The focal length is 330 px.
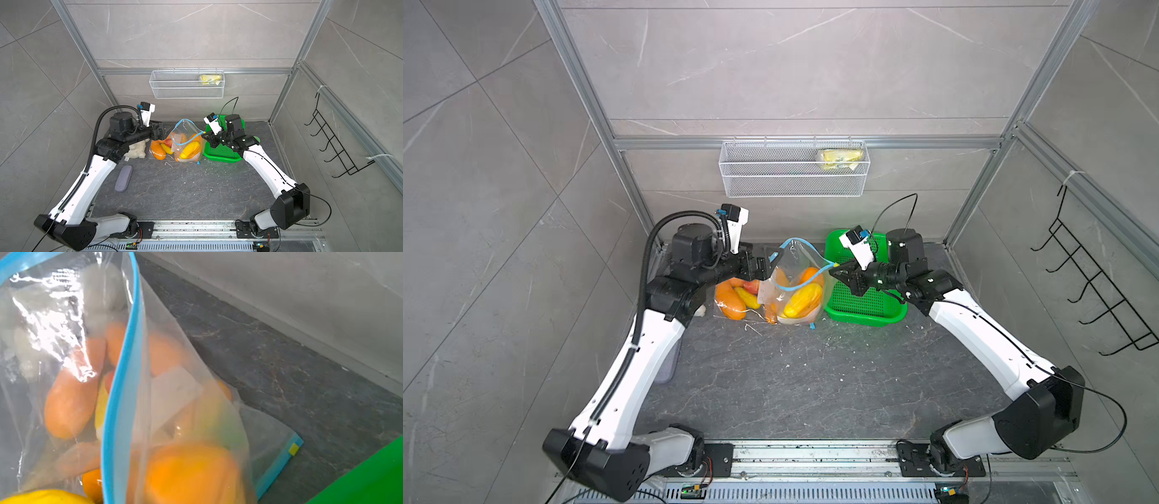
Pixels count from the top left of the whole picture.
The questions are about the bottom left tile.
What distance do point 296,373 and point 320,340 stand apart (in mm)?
81

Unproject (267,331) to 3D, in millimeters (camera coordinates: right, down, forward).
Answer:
(96, -67, 558)

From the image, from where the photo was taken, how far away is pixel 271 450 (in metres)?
0.419

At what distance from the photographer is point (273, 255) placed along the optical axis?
535 mm

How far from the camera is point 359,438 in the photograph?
1.459ft

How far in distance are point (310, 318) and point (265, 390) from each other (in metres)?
0.136

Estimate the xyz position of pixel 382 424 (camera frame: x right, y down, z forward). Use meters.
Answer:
(0.209, 0.055, 0.455)

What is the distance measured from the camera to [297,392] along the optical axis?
0.488 metres

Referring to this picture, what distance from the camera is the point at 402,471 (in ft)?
1.139

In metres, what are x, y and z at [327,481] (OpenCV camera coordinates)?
(0.137, 0.112, 0.412)

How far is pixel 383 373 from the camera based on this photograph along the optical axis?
1.705 feet

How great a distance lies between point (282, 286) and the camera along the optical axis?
55.3cm

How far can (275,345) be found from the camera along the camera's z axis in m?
0.538

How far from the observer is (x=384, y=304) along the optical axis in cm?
46.5
